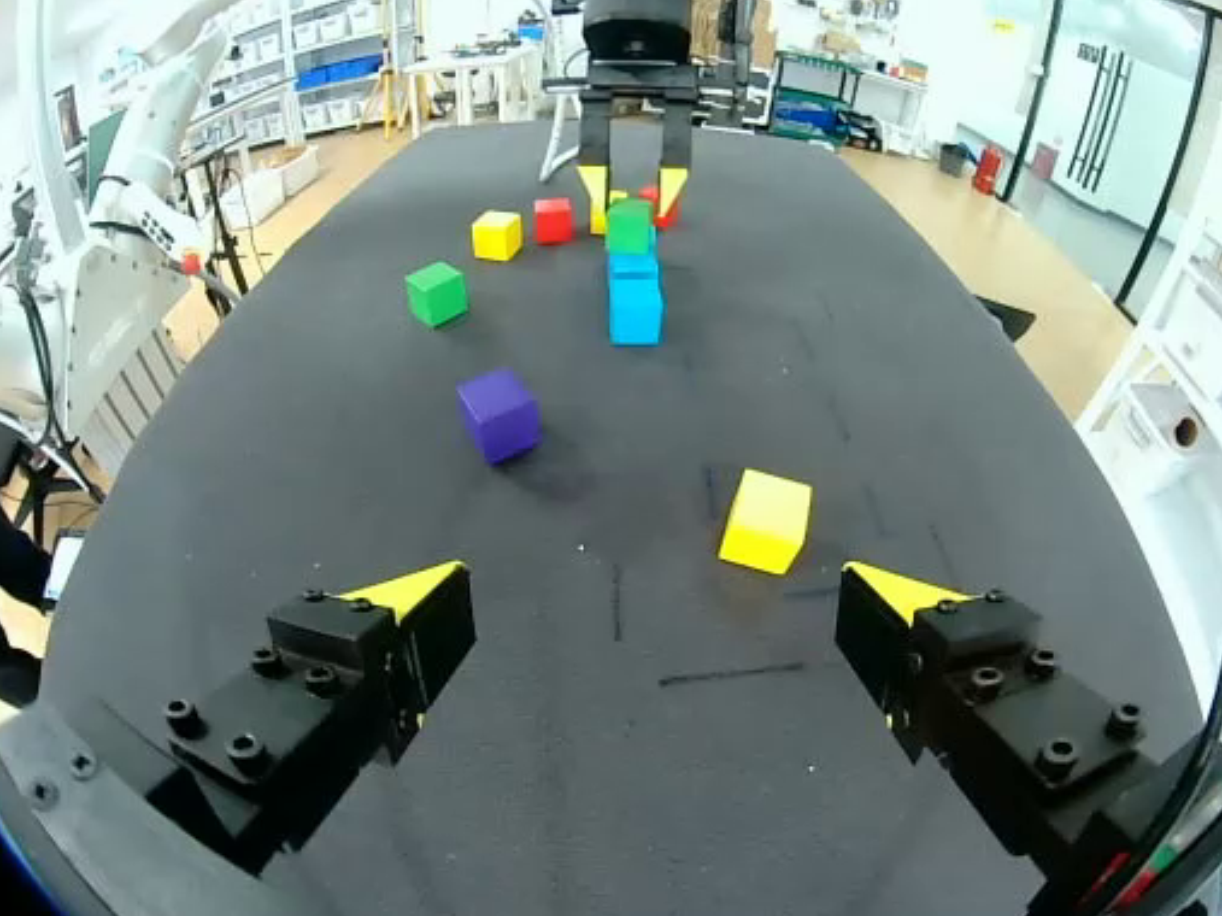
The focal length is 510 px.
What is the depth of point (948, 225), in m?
2.744
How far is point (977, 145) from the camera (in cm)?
391.6
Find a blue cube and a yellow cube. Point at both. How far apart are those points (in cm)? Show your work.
Blue cube: pixel (635, 295), depth ≈ 30.6 cm
Yellow cube: pixel (767, 519), depth ≈ 19.4 cm
Offset across the image ≈ 12.5 cm
Depth offset = 30.6 - 19.4 = 11.2 cm
Total distance = sqrt(offset across the image^2 + depth offset^2) = sqrt(12.5^2 + 11.2^2) = 16.8 cm
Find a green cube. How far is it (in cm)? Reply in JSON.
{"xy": [435, 290], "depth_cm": 29.7}
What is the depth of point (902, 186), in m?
3.179
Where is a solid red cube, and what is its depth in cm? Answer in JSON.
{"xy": [553, 215], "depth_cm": 39.6}
